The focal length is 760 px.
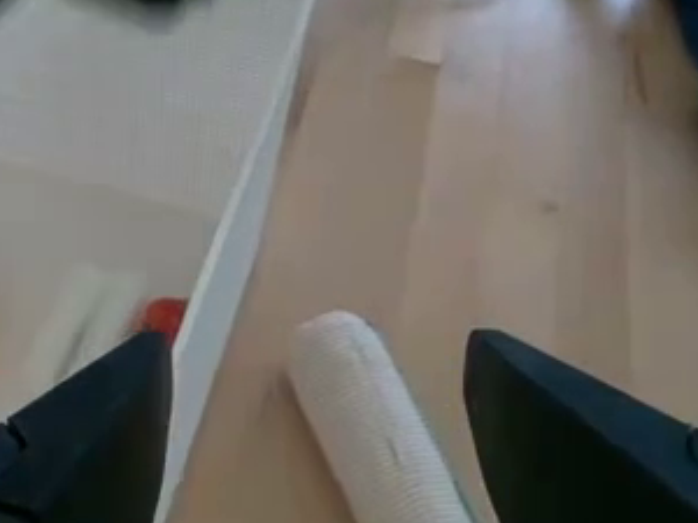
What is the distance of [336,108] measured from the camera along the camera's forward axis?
582mm

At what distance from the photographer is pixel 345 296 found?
494 millimetres

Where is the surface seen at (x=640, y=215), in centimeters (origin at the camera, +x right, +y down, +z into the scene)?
(20.3, -3.4, 57.0)

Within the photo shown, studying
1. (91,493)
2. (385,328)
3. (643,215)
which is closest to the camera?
(91,493)

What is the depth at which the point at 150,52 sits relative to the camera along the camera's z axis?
41.3 cm

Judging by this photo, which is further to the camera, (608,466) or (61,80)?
(61,80)

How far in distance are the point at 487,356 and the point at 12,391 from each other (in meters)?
0.389

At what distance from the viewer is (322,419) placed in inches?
16.34

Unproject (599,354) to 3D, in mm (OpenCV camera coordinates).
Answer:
(153, 58, 501)

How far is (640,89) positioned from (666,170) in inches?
3.35

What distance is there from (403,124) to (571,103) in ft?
0.456

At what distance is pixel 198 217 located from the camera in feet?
1.653

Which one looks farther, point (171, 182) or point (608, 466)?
point (171, 182)

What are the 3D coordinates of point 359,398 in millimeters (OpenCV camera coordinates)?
(4, 72, 405)

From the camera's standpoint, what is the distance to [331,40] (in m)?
0.625

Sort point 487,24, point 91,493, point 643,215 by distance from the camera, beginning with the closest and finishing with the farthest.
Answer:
point 91,493, point 643,215, point 487,24

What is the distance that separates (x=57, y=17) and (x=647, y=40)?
0.498 metres

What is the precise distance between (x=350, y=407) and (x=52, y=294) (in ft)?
0.663

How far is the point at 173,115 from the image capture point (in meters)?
0.444

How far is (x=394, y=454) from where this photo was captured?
38.9 centimetres

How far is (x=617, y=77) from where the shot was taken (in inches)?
25.44

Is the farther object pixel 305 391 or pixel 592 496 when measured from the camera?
pixel 305 391

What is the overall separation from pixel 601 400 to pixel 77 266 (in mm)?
433
